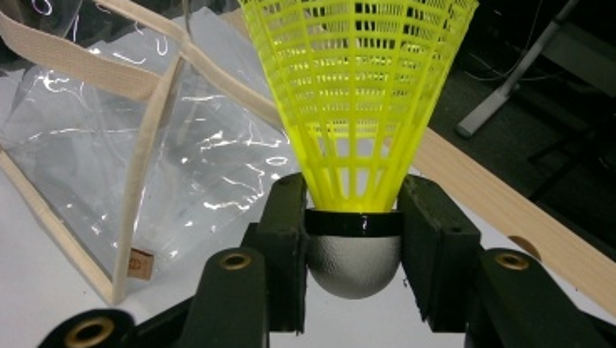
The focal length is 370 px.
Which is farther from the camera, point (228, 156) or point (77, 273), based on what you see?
point (228, 156)

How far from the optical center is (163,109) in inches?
9.00

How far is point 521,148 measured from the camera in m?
1.37

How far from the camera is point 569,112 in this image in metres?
1.54

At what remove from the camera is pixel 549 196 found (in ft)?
4.11

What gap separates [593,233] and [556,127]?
1.594 ft

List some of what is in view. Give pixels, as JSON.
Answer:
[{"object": "yellow plastic shuttlecock", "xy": [357, 89]}]

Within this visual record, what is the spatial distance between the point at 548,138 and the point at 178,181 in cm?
153.0

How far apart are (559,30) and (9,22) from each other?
155.0cm

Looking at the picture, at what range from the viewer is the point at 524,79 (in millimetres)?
1508

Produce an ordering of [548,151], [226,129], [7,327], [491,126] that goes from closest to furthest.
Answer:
[7,327]
[226,129]
[548,151]
[491,126]

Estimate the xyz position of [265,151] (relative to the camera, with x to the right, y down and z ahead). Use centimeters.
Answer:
(-4.8, -2.5, 41.1)

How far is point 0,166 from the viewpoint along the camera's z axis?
350 mm

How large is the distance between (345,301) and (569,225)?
1.23 m

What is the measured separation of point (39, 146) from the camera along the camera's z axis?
366 mm

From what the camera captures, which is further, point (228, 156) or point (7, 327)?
point (228, 156)

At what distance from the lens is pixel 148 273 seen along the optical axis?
0.945 feet

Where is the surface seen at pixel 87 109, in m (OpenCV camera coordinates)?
(-0.230, -0.067, 0.390)
